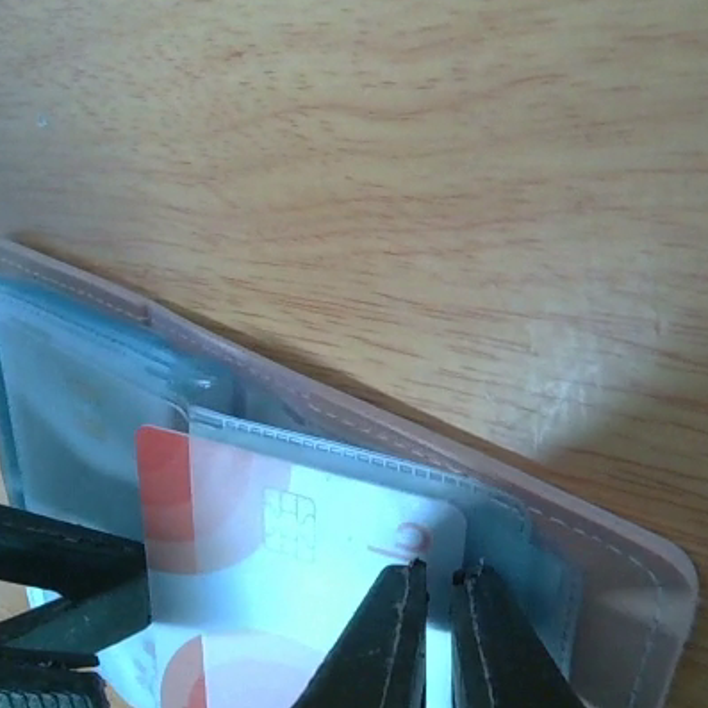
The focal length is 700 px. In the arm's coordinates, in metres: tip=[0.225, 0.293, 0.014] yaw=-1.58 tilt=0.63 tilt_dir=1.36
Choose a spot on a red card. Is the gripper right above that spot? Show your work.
Red card: pixel (271, 535)
Spot straight below the gripper: (439, 601)
Offset right in the image: about -0.026 m
Offset up in the image: about 0.004 m
Image right, in the arm's axes = (cos(yaw), sin(yaw)) = (cos(-1.58), sin(-1.58)) = (-0.009, -1.000)
Image up, in the arm's axes = (-sin(yaw), cos(yaw)) = (1.000, -0.009)
Move = offset right * image right + offset up * image up = -0.026 * (-0.009, -1.000) + 0.004 * (1.000, -0.009) = (0.004, 0.026) m
New position = tip + move = (0.225, 0.293) + (0.004, 0.026) = (0.229, 0.319) m
Length of the move = sqrt(0.004^2 + 0.026^2) = 0.026 m
Lined up (within 0.02 m)? 0.026 >= 0.02, so no
